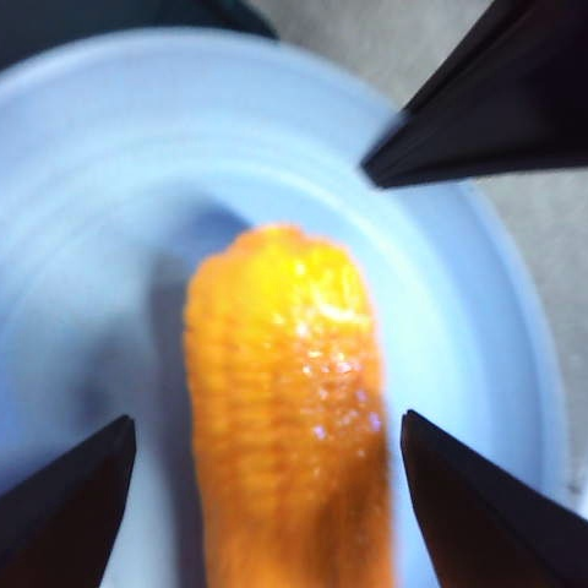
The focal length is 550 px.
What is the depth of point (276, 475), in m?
0.124
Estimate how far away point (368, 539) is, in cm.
12.4
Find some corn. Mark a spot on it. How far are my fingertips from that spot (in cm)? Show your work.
Where the fingertips would meet: pixel (274, 428), depth ≈ 12.3 cm
Corn: pixel (281, 348), depth ≈ 12.9 cm
Ahead = object depth - fingertip depth = 12.9 - 12.3 = 0.6 cm
Right of the fingertips ≈ 0.2 cm
Down from the fingertips ≈ -1.7 cm
Total distance = sqrt(ahead^2 + right^2 + down^2) = sqrt(0.6^2 + 0.2^2 + (-1.7)^2) = 1.8 cm
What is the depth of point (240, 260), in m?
0.136
